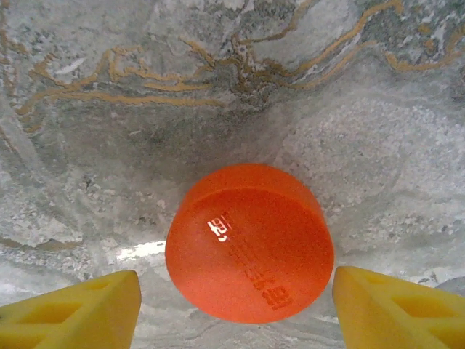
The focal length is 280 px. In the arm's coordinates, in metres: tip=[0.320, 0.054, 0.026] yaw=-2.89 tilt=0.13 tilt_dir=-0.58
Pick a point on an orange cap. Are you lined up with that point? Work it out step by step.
Orange cap: pixel (249, 239)
Spot straight below the gripper: (236, 282)
Offset right in the image ≈ 0.005 m
Offset up in the image ≈ 0.020 m
Image right, in the arm's axes = (cos(yaw), sin(yaw)) = (cos(-2.89), sin(-2.89)) = (-0.969, -0.249)
Image up, in the arm's axes = (-sin(yaw), cos(yaw)) = (0.249, -0.969)
Move = offset right · image right + offset up · image up = 0.005 · (-0.969, -0.249) + 0.020 · (0.249, -0.969) = (0.000, -0.021) m
New position = tip + move = (0.320, 0.054) + (0.000, -0.021) = (0.320, 0.033) m
Length of the move = √(0.000² + (-0.021)²) = 0.021 m
Lined up (within 0.02 m)? 0.021 ≥ 0.02, so no
